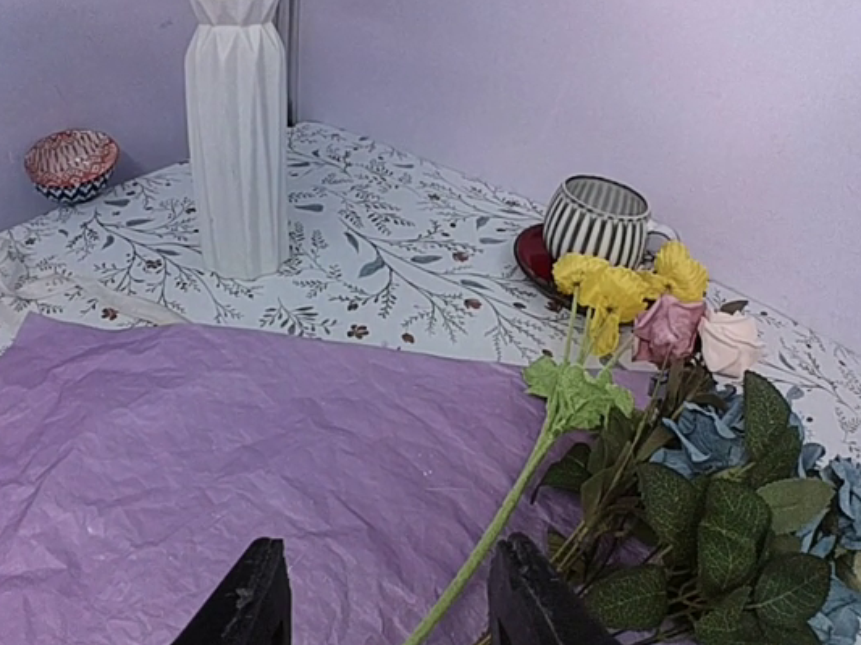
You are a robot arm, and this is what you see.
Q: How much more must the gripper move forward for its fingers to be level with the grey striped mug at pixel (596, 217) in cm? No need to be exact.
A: 36cm
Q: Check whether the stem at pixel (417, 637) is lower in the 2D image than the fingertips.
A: yes
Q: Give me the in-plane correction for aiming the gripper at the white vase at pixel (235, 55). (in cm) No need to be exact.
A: 11cm left / 8cm up
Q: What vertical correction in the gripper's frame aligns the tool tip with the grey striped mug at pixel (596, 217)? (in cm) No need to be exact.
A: 5cm down
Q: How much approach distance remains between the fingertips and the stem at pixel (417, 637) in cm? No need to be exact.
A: 7cm
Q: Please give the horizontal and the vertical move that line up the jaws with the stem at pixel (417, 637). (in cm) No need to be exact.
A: 2cm right / 16cm down
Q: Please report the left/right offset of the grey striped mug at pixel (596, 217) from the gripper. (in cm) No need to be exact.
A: 18cm right
